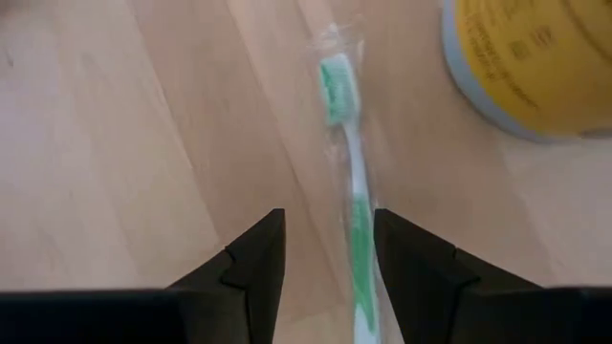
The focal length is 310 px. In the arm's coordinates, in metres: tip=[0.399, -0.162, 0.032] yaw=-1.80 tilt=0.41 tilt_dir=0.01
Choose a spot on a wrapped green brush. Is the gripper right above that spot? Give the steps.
Wrapped green brush: at (360, 229)
Spot straight below the gripper: (335, 211)
Offset right in the picture ≈ 0.012 m
Offset up in the picture ≈ -0.008 m
Picture right, in the arm's axes = (cos(yaw), sin(yaw)) = (cos(-1.80), sin(-1.80)) = (-0.227, -0.974)
Picture up, in the arm's axes = (-sin(yaw), cos(yaw)) = (0.974, -0.227)
Move = offset right · picture right + offset up · picture up = 0.012 · (-0.227, -0.974) + (-0.008) · (0.974, -0.227) = (-0.011, -0.010) m
New position = tip + move = (0.399, -0.162) + (-0.011, -0.010) = (0.388, -0.172) m
Length of the move = √((-0.011)² + (-0.010)²) = 0.015 m
Lined up (within 0.02 m)? 0.015 < 0.02, so yes
